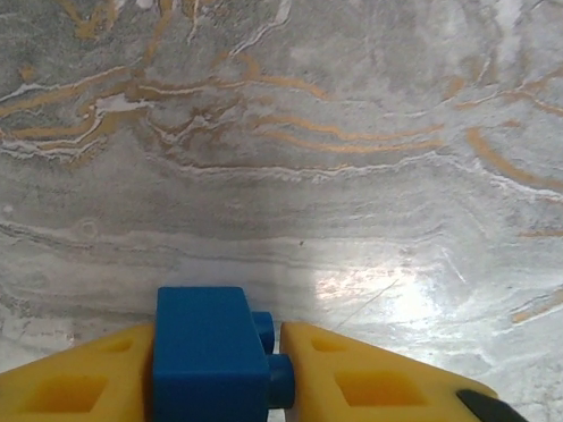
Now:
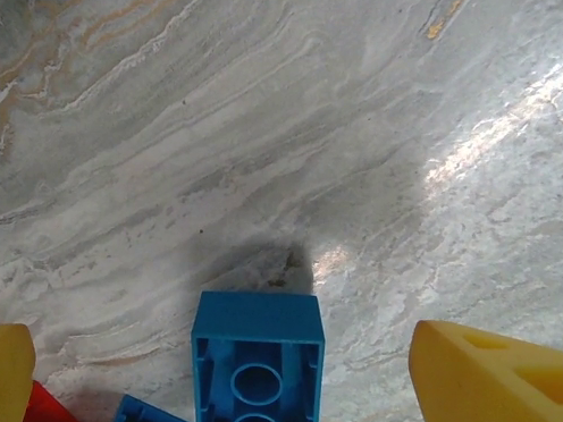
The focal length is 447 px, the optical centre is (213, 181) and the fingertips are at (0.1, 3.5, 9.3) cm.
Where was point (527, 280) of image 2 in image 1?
out of view
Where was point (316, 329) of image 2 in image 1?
out of view
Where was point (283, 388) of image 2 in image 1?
out of view
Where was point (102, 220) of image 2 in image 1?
[126, 298]
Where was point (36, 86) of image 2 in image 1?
[172, 126]
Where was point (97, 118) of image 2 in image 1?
[208, 200]
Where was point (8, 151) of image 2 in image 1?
[80, 163]
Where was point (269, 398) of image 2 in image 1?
out of view
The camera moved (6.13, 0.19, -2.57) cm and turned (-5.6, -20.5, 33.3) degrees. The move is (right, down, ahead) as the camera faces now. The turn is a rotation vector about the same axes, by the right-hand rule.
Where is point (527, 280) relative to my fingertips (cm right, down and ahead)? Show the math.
Match in image 1: out of view, so can't triangulate
Depth: about 11.7 cm
Right of the camera: about 8.4 cm
Down from the camera: about 2.6 cm
Offset = (right, down, depth) - fingertips = (8.4, 2.6, 11.7) - (0.1, 3.5, 9.3) = (8.3, -0.9, 2.4) cm
Between the fingers? no
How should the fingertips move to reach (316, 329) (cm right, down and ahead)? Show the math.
Match in image 1: out of view, so can't triangulate
Depth: about 10.7 cm
Right of the camera = (x - centre x) * depth / focal length = (316 - 213) * 10.7 / 447 = 2.5 cm
Down from the camera = (y - centre y) * depth / focal length = (329 - 181) * 10.7 / 447 = 3.5 cm
Offset = (right, down, depth) - fingertips = (2.5, 3.5, 10.7) - (0.1, 3.5, 9.3) = (2.4, 0.0, 1.4) cm
Between the fingers? maybe
